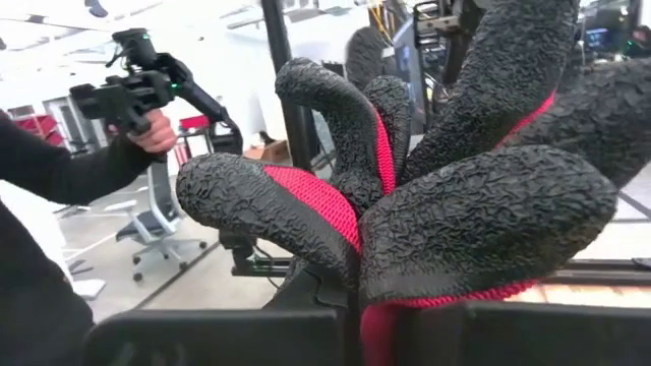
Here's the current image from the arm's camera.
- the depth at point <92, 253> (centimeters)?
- 361.4 cm
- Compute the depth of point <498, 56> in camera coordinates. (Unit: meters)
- 0.087 m
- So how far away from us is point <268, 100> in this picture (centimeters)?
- 629.2 cm
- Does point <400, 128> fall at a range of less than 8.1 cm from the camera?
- no
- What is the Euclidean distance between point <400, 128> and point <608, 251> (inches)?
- 36.3 in
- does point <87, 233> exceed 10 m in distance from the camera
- no
